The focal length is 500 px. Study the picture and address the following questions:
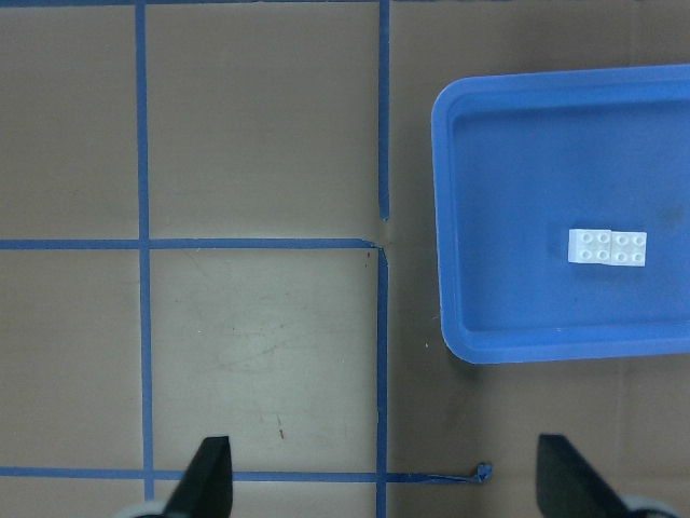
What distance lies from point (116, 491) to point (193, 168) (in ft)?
1.131

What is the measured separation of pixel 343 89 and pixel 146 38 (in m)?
0.202

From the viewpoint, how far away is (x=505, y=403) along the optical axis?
0.504 m

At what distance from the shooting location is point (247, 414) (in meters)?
0.513

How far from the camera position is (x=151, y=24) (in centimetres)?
49.3

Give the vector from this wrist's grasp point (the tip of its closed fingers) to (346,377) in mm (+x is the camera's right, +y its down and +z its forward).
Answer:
(-14, 60, 347)

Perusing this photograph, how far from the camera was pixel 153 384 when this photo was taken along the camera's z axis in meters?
0.514

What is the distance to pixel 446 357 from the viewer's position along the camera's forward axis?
503 millimetres

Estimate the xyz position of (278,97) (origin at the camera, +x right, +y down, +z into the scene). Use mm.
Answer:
(-68, -161, 494)

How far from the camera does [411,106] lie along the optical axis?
49.0 centimetres

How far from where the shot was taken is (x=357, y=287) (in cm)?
50.2

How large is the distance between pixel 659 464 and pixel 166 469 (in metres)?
0.503

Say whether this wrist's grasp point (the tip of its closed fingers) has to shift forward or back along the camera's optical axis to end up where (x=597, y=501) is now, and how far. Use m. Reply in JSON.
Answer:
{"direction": "back", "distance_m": 0.050}

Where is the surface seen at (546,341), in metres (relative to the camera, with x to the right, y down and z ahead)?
(0.191, 0.077, 0.481)

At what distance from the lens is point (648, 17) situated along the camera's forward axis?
480mm

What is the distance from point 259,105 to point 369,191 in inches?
5.44

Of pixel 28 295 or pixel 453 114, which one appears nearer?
pixel 453 114

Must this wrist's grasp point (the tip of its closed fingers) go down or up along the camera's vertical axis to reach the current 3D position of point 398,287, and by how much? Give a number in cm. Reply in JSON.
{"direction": "up", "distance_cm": 3.1}

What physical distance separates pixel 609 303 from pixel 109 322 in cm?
50.4

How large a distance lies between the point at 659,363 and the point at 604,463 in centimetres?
11.5

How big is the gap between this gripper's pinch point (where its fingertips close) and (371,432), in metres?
0.369

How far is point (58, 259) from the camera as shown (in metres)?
0.509

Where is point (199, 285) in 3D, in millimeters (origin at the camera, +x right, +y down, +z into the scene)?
(-150, 25, 506)

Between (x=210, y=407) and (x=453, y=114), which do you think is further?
(x=210, y=407)
